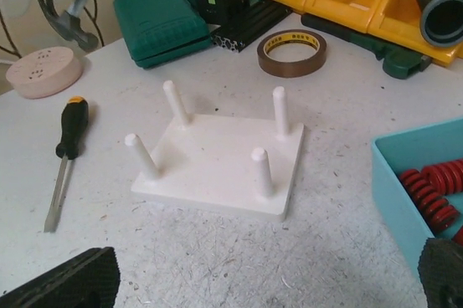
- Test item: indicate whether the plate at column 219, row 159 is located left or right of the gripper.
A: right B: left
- B: left
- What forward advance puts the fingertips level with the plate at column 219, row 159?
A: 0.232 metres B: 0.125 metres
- A: 0.232 metres
